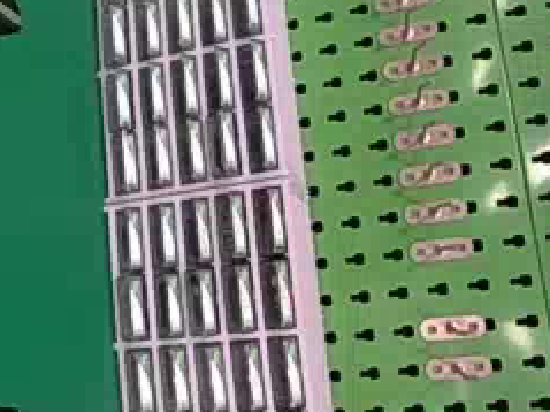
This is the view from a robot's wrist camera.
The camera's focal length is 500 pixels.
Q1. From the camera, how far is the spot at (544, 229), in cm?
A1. It's 62.4 cm away.

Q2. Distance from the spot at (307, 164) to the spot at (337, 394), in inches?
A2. It comes to 12.3 in.

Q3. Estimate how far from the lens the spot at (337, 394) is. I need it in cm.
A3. I'd say 65.0 cm.

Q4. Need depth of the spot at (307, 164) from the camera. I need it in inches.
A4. Somewhere near 27.6 in.

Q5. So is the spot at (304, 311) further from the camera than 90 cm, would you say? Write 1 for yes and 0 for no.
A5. 0

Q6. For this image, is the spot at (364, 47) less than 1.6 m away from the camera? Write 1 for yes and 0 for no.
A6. 1

